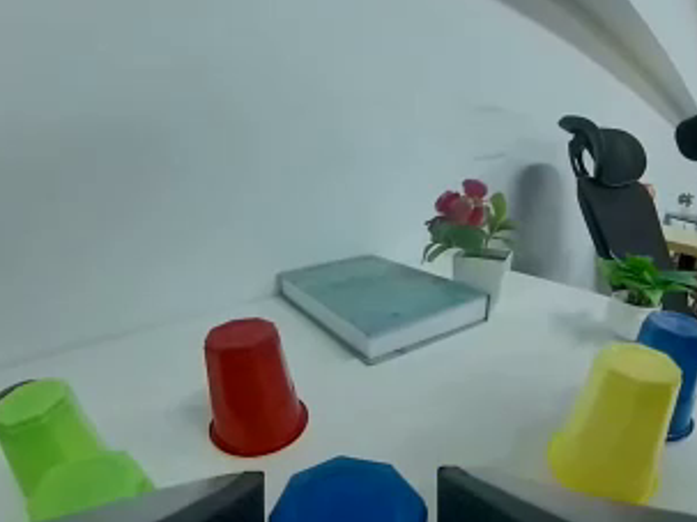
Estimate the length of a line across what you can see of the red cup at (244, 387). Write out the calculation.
Actual span ≈ 5.2 cm
Edges: (209, 390), (290, 384)
Span in pixels = √((290 − 209)² + (390 − 384)²) = 81 px
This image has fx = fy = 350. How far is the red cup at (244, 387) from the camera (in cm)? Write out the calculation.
Distance from the camera = focal length × actual span / span in pixels = 350 × 5.2 / 81 = 22.5 cm
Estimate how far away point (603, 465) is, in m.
0.155
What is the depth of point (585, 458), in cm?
16.3
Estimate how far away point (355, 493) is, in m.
0.091
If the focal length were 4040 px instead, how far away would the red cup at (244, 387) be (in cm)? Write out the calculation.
Distance from the camera = focal length × actual span / span in pixels = 4040 × 5.2 / 81 = 259.4 cm
